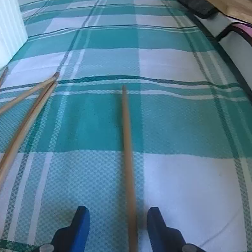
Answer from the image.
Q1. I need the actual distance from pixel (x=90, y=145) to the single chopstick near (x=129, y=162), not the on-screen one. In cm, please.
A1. 3.5 centimetres

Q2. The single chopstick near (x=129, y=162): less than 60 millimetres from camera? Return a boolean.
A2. false

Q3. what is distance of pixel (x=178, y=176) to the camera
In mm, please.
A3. 135 millimetres

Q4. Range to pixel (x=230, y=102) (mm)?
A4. 184 millimetres

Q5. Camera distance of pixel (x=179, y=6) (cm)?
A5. 42.2 centimetres

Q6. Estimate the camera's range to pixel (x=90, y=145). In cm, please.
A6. 15.3 centimetres

